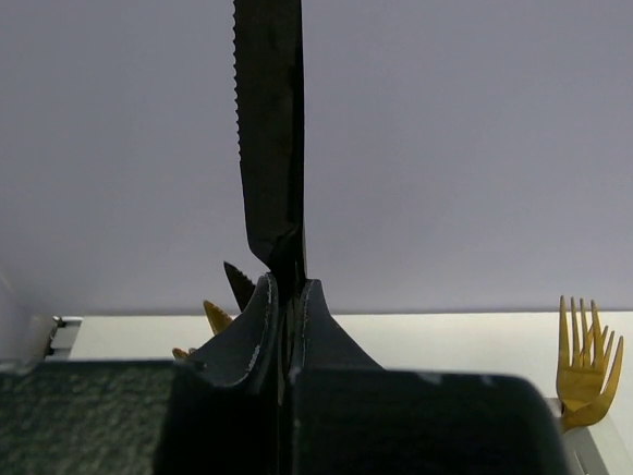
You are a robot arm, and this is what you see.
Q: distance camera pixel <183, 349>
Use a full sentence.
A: Seen from the camera, pixel <183, 349> lies at a depth of 15.3 in.
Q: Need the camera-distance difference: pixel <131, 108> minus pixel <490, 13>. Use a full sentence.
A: Along the optical axis, pixel <131, 108> is offset behind pixel <490, 13> by 1.4 in.
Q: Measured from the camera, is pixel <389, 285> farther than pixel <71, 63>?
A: Yes.
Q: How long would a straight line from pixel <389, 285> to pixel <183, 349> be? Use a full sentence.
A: Measured point to point, pixel <389, 285> and pixel <183, 349> are 7.8 in apart.
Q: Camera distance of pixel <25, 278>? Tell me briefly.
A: The photo places pixel <25, 278> at a depth of 14.6 in.
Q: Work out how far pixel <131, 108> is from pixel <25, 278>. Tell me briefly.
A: The straight-line distance between pixel <131, 108> and pixel <25, 278> is 8.6 in.
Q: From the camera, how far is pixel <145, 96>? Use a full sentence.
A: The estimated depth of pixel <145, 96> from the camera is 9.8 in.
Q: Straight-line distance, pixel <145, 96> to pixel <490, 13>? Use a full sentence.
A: The vector from pixel <145, 96> to pixel <490, 13> has a length of 7.7 in.
